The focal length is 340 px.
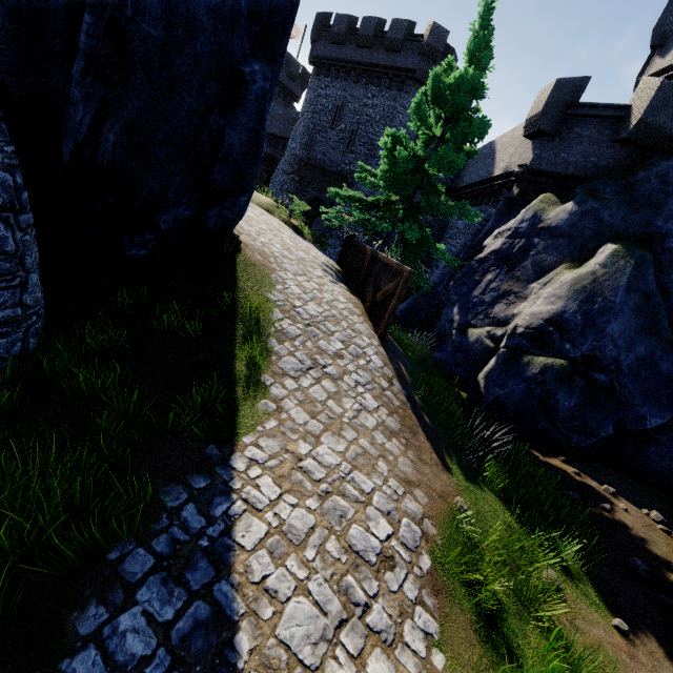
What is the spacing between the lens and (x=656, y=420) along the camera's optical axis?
9.08 metres

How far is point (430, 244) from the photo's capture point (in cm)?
1284

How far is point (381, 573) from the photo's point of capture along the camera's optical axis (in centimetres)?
385

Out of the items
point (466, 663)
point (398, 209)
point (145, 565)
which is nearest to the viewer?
point (145, 565)

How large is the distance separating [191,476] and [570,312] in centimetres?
1070

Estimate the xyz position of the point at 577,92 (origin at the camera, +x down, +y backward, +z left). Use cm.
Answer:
(-967, -1331, -955)

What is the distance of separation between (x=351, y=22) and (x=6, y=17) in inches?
1215

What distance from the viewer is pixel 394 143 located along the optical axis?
1227 centimetres

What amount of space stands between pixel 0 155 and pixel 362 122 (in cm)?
2787

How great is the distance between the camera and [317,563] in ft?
12.2

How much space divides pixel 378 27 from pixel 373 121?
6110 mm

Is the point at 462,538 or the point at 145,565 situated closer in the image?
the point at 145,565

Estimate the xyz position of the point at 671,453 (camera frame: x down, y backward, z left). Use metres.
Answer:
(3.28, -9.42, -9.38)

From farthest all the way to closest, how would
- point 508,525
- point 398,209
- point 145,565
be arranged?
point 398,209 → point 508,525 → point 145,565

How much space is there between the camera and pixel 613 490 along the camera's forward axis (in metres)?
7.76

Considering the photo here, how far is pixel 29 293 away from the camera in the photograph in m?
4.60

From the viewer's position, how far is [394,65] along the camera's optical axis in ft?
80.5

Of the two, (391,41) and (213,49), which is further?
(391,41)

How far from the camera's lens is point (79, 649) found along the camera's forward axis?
2.58 metres

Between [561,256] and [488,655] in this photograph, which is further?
[561,256]

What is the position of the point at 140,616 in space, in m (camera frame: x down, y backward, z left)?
(2.39, -2.87, 1.67)

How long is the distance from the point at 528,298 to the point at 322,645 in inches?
445

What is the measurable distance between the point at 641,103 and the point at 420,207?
8.10 m
